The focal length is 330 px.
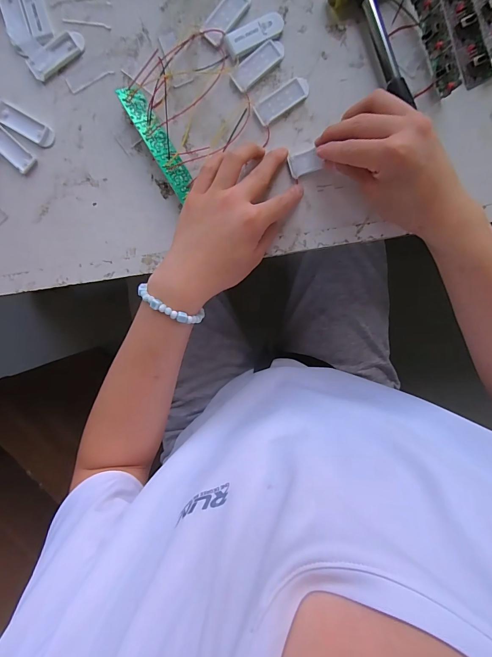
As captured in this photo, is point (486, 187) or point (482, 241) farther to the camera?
point (486, 187)

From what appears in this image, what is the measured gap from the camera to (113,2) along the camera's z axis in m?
0.320

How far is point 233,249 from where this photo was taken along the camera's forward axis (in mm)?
288

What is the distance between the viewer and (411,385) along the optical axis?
2.476ft

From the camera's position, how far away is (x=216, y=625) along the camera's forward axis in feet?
0.526

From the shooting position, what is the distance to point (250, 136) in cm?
33.3

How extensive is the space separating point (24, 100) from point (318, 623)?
0.476 meters

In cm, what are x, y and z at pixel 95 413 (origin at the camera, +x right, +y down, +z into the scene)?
(-15.6, 8.8, 34.5)

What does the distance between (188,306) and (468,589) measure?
0.252 meters

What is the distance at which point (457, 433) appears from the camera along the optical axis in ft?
0.918

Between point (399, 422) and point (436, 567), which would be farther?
point (399, 422)

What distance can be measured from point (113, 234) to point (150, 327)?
0.122m

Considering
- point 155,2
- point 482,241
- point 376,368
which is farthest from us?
point 376,368

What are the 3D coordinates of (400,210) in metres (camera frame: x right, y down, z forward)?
(0.130, -0.099, 0.281)

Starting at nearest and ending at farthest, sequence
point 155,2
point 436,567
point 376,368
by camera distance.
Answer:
1. point 436,567
2. point 155,2
3. point 376,368

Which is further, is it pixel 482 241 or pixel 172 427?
pixel 172 427

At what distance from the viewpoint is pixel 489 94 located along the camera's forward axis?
332 mm

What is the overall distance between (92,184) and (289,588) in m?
0.371

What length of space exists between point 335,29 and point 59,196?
0.319 m

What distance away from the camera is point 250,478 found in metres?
0.253

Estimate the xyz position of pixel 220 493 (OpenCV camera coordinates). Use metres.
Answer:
(-0.019, 0.120, 0.243)

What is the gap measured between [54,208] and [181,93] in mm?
173

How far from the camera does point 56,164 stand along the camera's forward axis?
1.106ft
